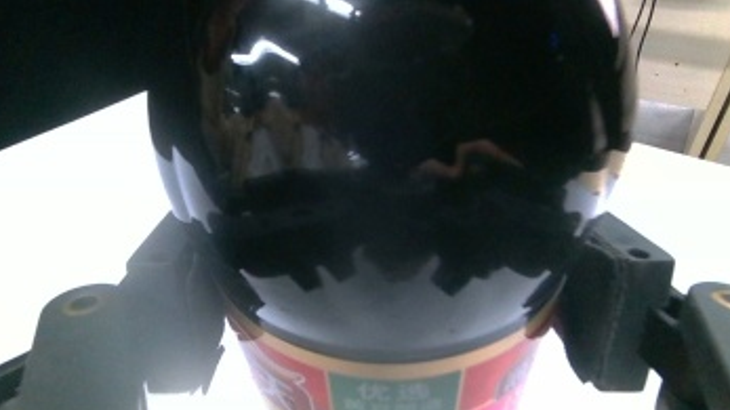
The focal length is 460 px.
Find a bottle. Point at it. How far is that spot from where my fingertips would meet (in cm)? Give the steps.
Where the fingertips would meet: at (370, 209), depth ≈ 11.2 cm
Bottle: at (392, 116), depth ≈ 4.4 cm
Forward = object depth - fingertip depth = 4.4 - 11.2 = -6.8 cm
Right of the fingertips ≈ -0.3 cm
Down from the fingertips ≈ -1.3 cm
Total distance = √(forward² + right² + down²) = √((-6.8)² + (-0.3)² + (-1.3)²) = 6.9 cm
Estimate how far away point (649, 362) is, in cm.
7.0
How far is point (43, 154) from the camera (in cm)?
38.1
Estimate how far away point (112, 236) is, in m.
0.286
